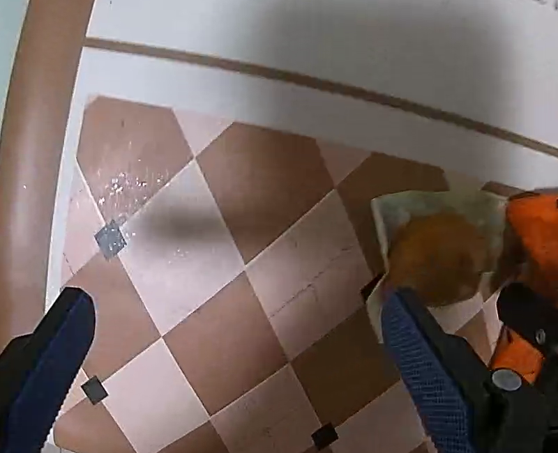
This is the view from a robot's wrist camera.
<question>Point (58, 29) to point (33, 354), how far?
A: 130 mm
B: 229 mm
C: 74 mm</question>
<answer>A</answer>
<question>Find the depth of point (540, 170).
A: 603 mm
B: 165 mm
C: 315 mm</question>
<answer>B</answer>
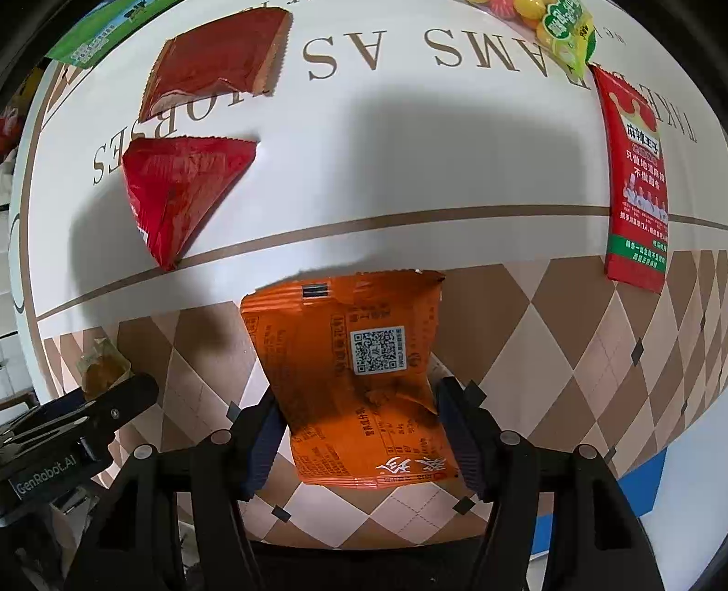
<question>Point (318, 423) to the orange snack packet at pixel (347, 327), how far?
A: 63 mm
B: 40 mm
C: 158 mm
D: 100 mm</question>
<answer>B</answer>
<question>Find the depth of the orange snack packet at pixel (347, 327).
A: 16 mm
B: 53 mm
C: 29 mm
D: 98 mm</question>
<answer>D</answer>
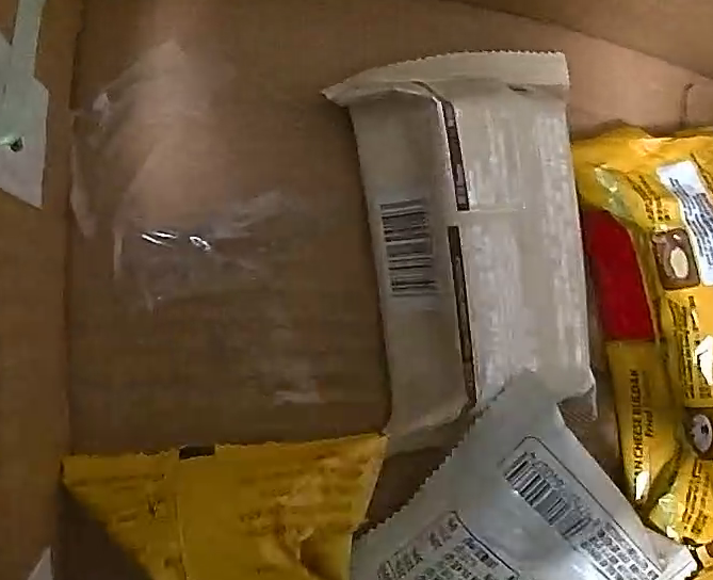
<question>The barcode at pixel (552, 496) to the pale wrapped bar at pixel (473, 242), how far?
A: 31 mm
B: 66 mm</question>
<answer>B</answer>
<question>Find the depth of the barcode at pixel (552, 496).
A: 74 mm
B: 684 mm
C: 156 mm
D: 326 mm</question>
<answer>C</answer>
